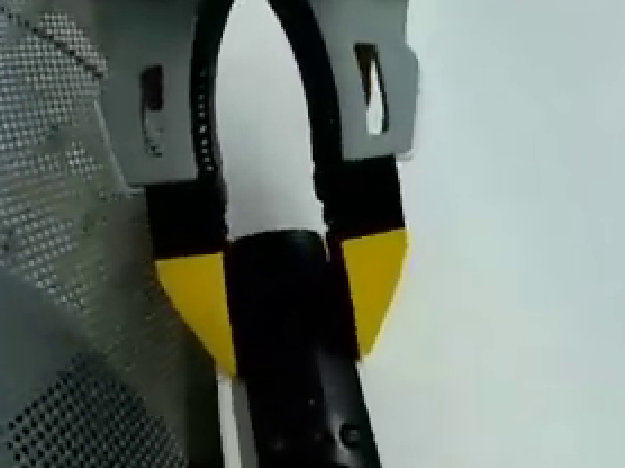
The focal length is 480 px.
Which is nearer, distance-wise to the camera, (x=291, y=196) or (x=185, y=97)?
(x=185, y=97)

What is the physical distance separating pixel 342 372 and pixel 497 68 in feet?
0.845

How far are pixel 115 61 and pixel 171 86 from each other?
0.059 ft

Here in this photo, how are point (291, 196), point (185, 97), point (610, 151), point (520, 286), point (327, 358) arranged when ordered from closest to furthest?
point (185, 97) < point (327, 358) < point (520, 286) < point (291, 196) < point (610, 151)

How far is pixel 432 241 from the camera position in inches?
7.80

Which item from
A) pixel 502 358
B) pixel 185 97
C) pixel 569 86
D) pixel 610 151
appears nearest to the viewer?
pixel 185 97

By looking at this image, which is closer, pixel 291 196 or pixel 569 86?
pixel 291 196

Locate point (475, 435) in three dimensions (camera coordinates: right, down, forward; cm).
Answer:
(5.6, 6.7, 14.4)

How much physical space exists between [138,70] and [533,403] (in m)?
0.169

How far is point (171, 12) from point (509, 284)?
0.160 meters

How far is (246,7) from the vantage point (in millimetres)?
353

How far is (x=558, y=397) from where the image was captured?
0.152 metres

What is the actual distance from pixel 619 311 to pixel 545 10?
1.168 ft

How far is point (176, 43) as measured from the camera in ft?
0.382

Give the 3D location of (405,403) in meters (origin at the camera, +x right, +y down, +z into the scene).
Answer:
(0.032, 0.058, 0.152)

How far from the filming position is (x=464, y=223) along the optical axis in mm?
205

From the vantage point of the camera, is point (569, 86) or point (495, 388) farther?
point (569, 86)

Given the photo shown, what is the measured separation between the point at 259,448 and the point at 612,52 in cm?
43.9

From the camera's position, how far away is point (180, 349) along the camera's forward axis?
164 millimetres

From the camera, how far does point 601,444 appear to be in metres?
0.139

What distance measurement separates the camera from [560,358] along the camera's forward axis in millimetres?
163

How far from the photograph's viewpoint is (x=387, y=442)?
14.4cm

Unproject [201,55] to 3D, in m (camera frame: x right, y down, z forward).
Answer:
(-0.031, -0.051, 0.124)
